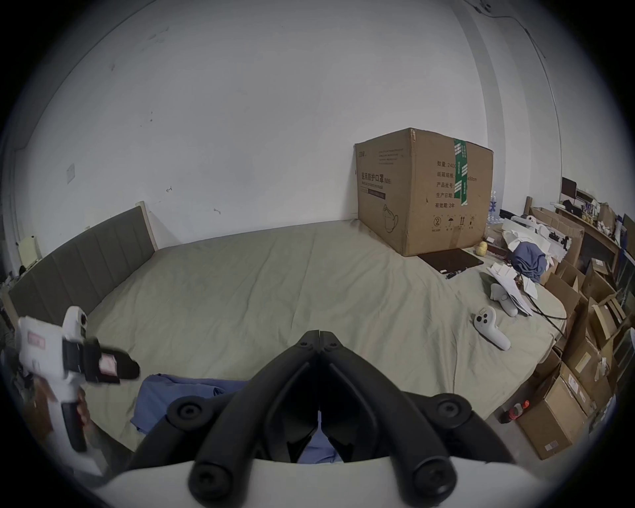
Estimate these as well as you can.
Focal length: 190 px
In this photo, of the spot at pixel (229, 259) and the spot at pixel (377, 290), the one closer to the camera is the spot at pixel (377, 290).
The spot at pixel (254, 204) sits 112 cm from the camera.
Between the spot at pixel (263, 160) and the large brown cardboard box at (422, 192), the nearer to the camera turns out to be the large brown cardboard box at (422, 192).
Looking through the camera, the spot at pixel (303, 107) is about 91 cm away.
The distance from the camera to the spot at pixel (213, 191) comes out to 104 cm.
